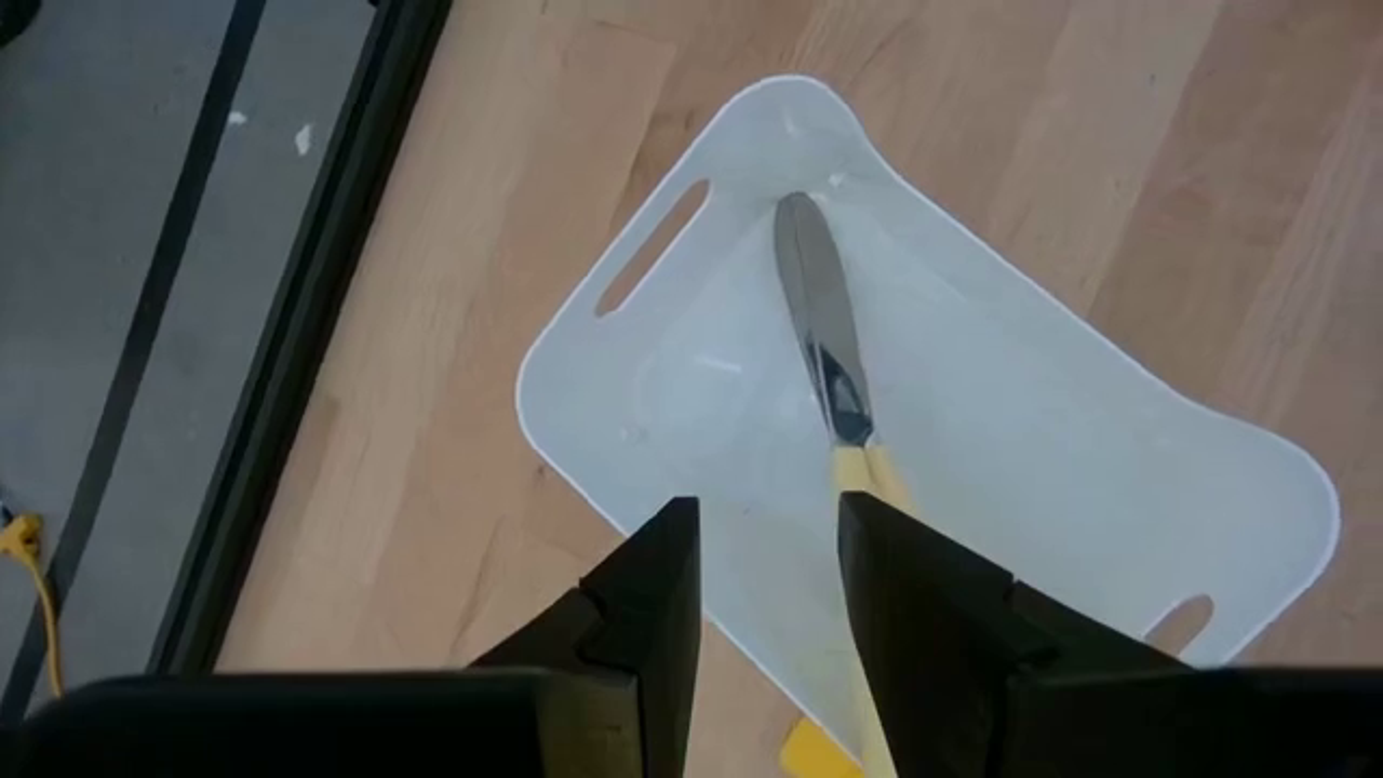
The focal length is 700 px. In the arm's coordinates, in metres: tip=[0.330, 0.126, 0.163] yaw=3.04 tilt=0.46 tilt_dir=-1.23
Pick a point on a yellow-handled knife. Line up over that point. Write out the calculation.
Yellow-handled knife: at (804, 245)
Spot straight below the gripper: (816, 473)
Gap right in the picture ≈ -0.003 m
Gap up in the picture ≈ 0.089 m
Picture right, in the arm's axes = (cos(yaw), sin(yaw)) = (cos(3.04), sin(3.04)) = (-0.995, 0.101)
Picture up, in the arm's axes = (-sin(yaw), cos(yaw)) = (-0.101, -0.995)
Move = gap right × picture right + gap up × picture up = -0.003 × (-0.995, 0.101) + 0.089 × (-0.101, -0.995) = (-0.006, -0.089) m
Goal = tip + move = (0.330, 0.126) + (-0.006, -0.089) = (0.324, 0.037) m
Distance to move = √((-0.006)² + (-0.089)²) = 0.089 m
Already lined up (within 0.02 m)? 0.089 ≥ 0.02, so no
